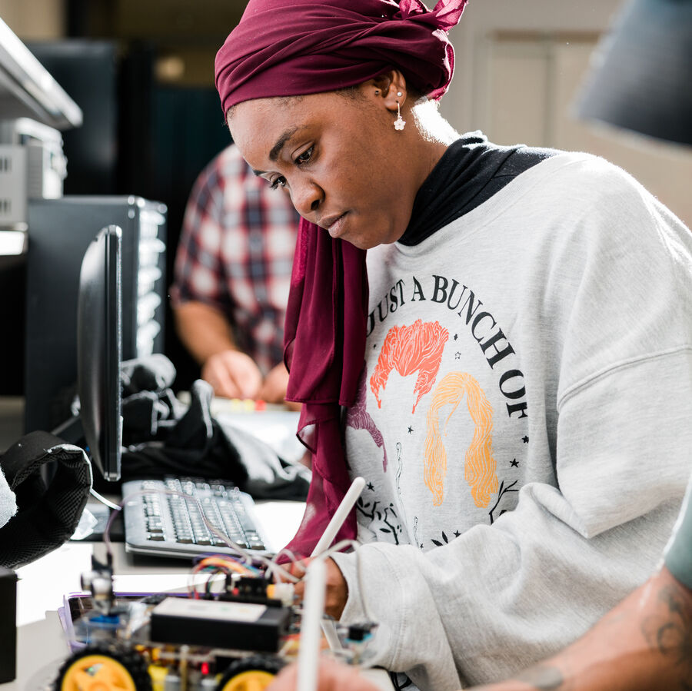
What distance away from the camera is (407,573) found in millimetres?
806

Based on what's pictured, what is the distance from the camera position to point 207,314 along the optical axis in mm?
2855

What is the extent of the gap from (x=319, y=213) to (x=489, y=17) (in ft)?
10.0

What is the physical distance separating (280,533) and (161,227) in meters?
1.10

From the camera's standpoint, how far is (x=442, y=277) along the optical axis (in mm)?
1051

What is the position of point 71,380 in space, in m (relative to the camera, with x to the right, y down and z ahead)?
(-0.54, 0.07, 1.69)

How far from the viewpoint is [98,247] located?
4.13 feet

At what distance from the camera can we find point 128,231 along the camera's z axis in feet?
5.65

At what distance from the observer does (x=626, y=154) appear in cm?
326

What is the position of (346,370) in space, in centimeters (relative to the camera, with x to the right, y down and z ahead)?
(0, 3, 114)

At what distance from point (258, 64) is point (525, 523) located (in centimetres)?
58

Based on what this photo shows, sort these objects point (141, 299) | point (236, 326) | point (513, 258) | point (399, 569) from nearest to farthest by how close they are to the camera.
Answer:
point (399, 569), point (513, 258), point (141, 299), point (236, 326)

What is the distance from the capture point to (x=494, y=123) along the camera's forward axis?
3770 mm

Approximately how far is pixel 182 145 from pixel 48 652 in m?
3.07

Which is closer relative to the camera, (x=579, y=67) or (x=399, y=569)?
(x=399, y=569)

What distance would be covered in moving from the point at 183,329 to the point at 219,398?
0.70 meters

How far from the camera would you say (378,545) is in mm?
830

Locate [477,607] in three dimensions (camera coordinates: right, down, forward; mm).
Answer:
(124, 246, 811)

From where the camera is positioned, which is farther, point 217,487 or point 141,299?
point 141,299

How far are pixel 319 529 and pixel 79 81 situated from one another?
2.53m

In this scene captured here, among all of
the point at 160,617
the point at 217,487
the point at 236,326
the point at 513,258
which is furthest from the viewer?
the point at 236,326

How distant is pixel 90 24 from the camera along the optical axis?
184 inches

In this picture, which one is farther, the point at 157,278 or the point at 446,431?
the point at 157,278
